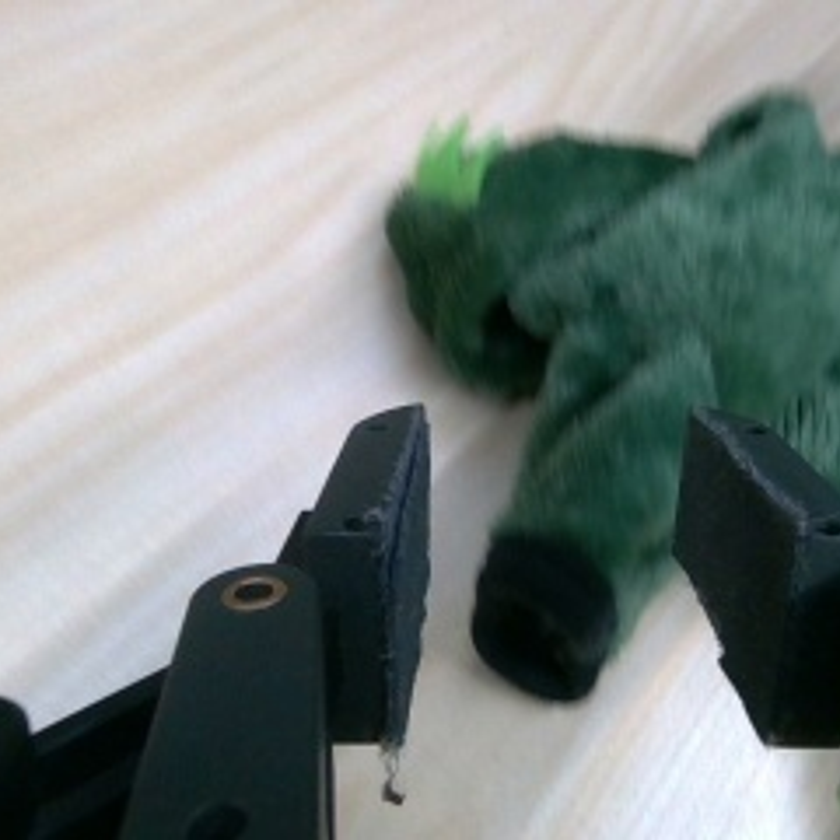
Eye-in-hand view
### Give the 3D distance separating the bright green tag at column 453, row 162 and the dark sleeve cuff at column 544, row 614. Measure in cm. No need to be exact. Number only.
15

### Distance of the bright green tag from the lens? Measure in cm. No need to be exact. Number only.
23

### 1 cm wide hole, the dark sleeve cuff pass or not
No.

